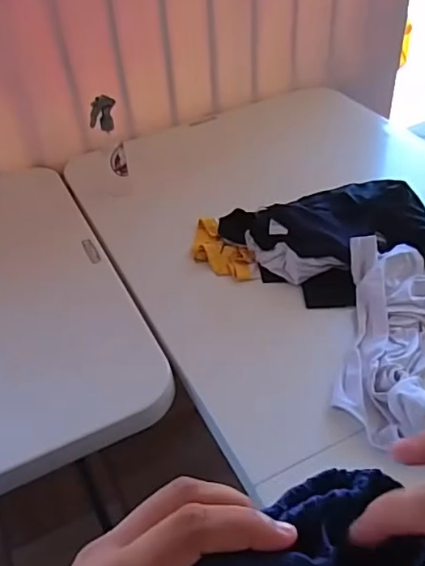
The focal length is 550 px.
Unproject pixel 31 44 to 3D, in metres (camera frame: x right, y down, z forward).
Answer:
(-0.374, -0.496, 1.141)

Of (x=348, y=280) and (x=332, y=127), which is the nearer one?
(x=348, y=280)

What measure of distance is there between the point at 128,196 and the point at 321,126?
67.9 cm

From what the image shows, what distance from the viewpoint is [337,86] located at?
152.3 centimetres

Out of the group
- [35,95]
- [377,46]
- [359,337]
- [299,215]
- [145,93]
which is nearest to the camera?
[359,337]

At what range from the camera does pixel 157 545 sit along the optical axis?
8.24 inches

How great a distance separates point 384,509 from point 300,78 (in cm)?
140.9

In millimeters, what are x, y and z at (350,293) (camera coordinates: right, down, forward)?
(221, 16, 893)

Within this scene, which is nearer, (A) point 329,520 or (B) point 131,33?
(A) point 329,520

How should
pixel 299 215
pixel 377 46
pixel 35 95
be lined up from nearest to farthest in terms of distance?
pixel 299 215, pixel 35 95, pixel 377 46

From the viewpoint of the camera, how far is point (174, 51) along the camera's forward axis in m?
1.296

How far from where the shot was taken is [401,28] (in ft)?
4.958

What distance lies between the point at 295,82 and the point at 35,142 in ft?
2.282

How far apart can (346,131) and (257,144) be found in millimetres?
273

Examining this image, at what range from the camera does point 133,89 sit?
1.306 metres

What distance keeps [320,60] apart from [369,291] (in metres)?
0.846

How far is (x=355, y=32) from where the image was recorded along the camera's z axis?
4.804 ft

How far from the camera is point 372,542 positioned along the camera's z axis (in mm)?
234

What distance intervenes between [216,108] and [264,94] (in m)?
0.140

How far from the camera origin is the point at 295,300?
92.5cm

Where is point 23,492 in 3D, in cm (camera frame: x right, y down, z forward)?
(-43.0, 47.7, 124.6)

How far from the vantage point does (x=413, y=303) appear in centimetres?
85.0
